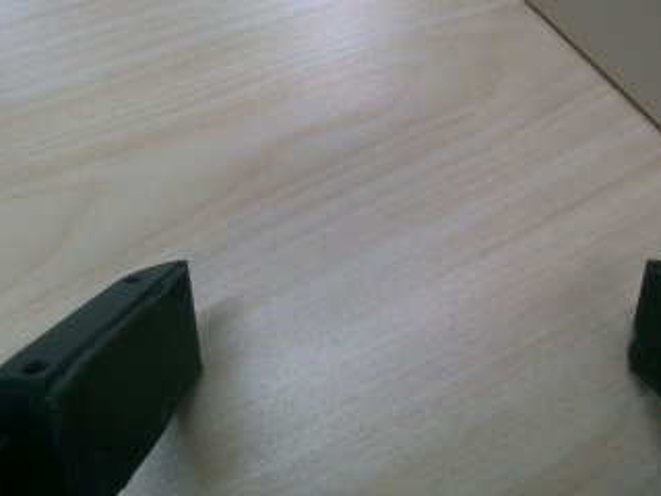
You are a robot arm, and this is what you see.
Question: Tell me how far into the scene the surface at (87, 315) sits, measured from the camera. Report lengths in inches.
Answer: Approximately 3.0 in.

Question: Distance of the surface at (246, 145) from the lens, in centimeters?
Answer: Depth: 16.0 cm.

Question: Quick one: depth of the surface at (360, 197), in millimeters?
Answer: Estimated at 146 mm.

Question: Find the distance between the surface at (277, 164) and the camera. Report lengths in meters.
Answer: Approximately 0.155 m.

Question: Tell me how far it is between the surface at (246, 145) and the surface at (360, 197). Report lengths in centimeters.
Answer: About 4.6 cm apart.

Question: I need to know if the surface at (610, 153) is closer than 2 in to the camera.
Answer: No

